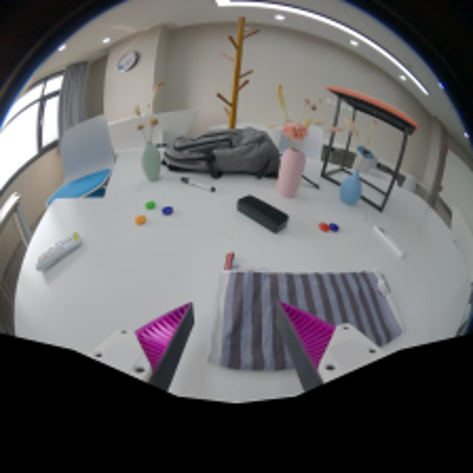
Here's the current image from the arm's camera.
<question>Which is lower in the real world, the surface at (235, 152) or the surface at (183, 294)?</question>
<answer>The surface at (183, 294)</answer>
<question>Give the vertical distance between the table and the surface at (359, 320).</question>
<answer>About 1.6 centimeters</answer>
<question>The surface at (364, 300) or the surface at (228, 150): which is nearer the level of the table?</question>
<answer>The surface at (364, 300)</answer>
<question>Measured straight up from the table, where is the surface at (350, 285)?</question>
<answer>About 1.8 centimeters</answer>
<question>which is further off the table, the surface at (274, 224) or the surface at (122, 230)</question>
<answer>The surface at (274, 224)</answer>
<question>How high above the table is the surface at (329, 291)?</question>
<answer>About 1.5 centimeters</answer>
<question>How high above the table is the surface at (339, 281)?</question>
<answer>About 1.7 centimeters</answer>
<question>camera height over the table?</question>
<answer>About 25.5 centimeters</answer>
